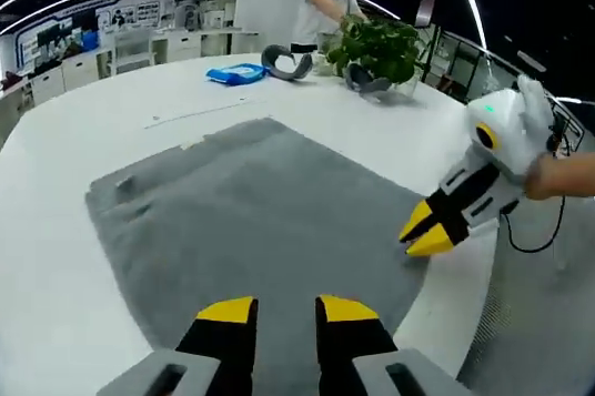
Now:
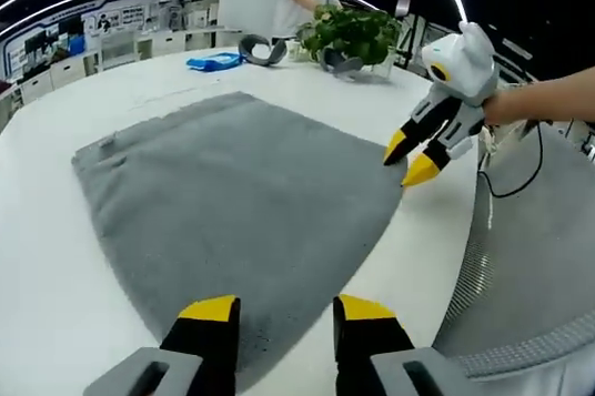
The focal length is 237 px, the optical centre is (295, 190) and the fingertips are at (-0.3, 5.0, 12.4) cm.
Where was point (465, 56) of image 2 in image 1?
[522, 122]
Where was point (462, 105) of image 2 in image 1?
[499, 177]
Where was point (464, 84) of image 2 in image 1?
[513, 157]
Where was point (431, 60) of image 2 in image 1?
[479, 119]
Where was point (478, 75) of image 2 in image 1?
[532, 148]
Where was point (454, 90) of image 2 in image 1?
[499, 161]
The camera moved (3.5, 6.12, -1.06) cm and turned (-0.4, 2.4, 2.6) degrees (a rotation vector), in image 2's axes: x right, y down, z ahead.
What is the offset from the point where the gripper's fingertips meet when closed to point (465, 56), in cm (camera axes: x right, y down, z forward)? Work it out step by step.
Same point in image 1: (522, 122)
Lens distortion: too large to triangulate
Depth by eye ~ 15.8 cm
Right of the camera ~ 16.9 cm
Down from the camera ~ -13.4 cm
Offset = (right, down, depth) - fingertips = (16.9, -13.4, 15.8) - (-0.3, 5.0, 12.4) = (17.2, -18.4, 3.4) cm
Would closing now pinch that exact spot? no
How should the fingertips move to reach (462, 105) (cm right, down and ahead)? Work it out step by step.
Same point in image 1: (499, 177)
Lens distortion: too large to triangulate
Depth by eye ~ 20.3 cm
Right of the camera ~ 18.8 cm
Down from the camera ~ -9.6 cm
Offset = (right, down, depth) - fingertips = (18.8, -9.6, 20.3) - (-0.3, 5.0, 12.4) = (19.1, -14.6, 7.9) cm
Would closing now pinch that exact spot? no
